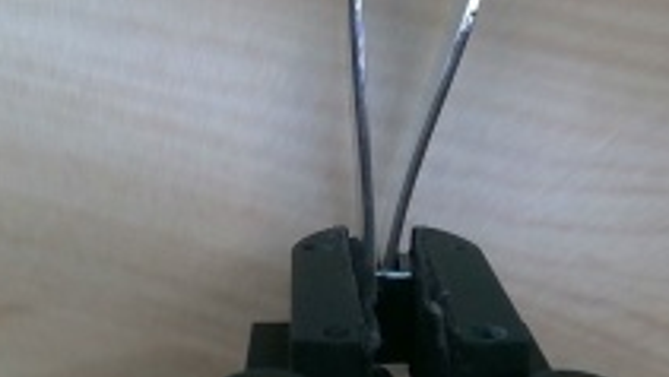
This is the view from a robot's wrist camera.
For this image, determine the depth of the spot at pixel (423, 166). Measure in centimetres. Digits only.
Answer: 12.4
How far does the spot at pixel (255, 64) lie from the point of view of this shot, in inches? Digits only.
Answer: 4.9
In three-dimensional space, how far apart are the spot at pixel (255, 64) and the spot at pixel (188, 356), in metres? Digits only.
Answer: 0.052
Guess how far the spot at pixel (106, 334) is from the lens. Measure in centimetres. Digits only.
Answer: 11.7
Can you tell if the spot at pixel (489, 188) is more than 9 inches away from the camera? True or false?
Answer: false
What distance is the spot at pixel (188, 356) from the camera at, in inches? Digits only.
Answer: 4.6
